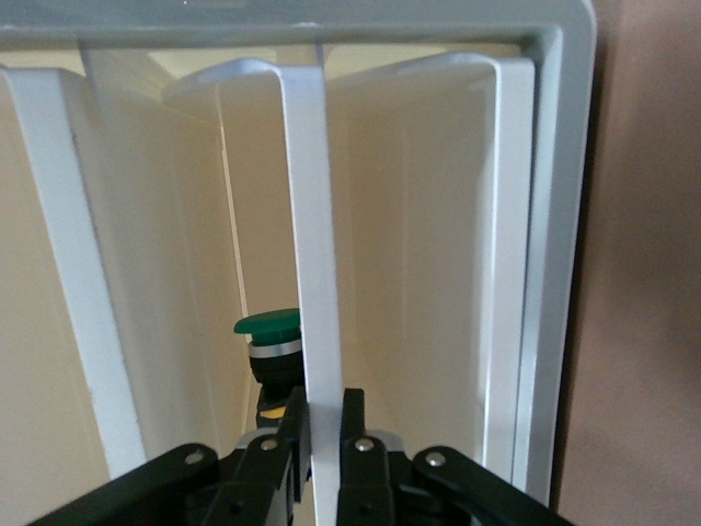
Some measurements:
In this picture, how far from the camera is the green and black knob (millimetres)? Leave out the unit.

219

